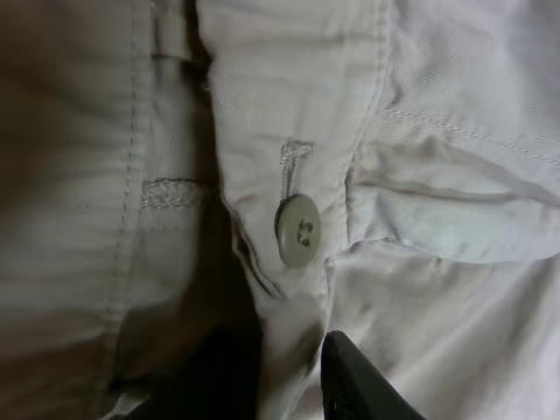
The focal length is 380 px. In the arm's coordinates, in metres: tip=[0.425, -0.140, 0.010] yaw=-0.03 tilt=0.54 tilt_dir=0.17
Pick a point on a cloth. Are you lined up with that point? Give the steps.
Cloth: at (44, 109)
Where the gripper would land: (277, 344)
Offset right in the image ~ -0.040 m
Offset up in the image ~ 0.058 m
Image right, in the arm's axes = (cos(yaw), sin(yaw)) = (cos(-0.03), sin(-0.03)) = (1.000, -0.030)
Image up, in the arm's axes = (-sin(yaw), cos(yaw)) = (0.030, 1.000)
Move = offset right * image right + offset up * image up = -0.040 * (1.000, -0.030) + 0.058 * (0.030, 1.000) = (-0.038, 0.059) m
Goal = tip + move = (0.425, -0.140) + (-0.038, 0.059) = (0.387, -0.081) m
Length of the move = sqrt((-0.038)**2 + 0.059**2) = 0.070 m
Lined up (within 0.02 m)? 0.070 >= 0.02, so no
